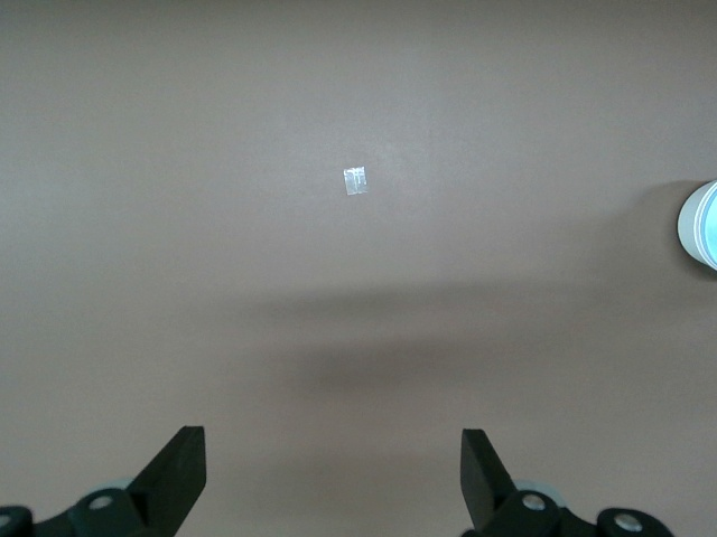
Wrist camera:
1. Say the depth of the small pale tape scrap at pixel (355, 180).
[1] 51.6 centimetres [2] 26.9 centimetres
1
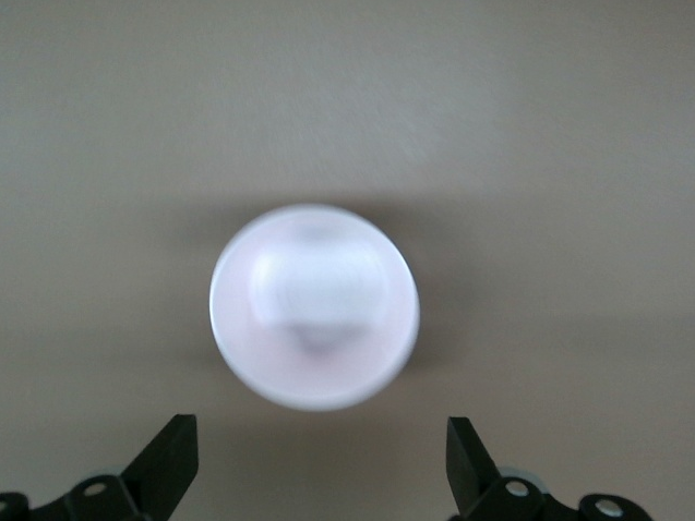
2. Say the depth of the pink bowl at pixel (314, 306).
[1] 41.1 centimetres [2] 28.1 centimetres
2
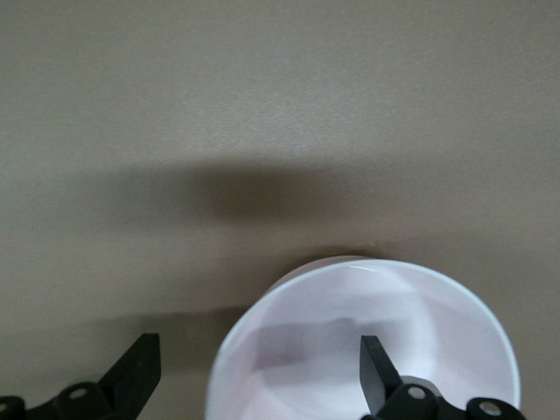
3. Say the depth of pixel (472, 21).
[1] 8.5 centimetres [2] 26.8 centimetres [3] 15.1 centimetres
3
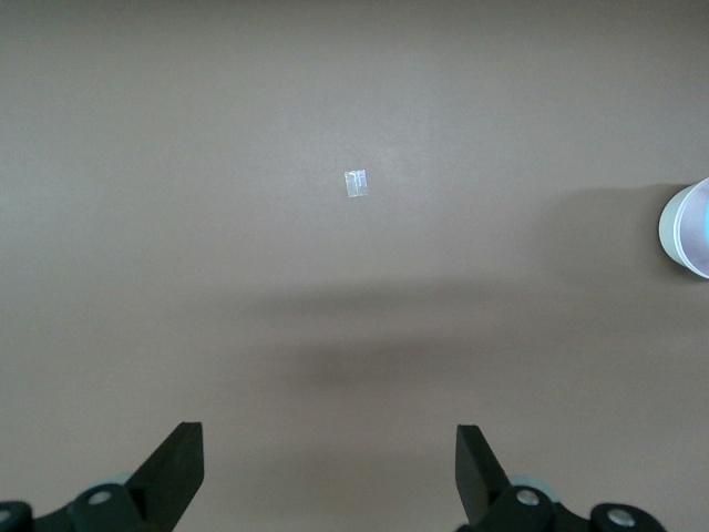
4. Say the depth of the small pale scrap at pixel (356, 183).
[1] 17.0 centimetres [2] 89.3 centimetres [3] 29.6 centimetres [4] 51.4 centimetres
4
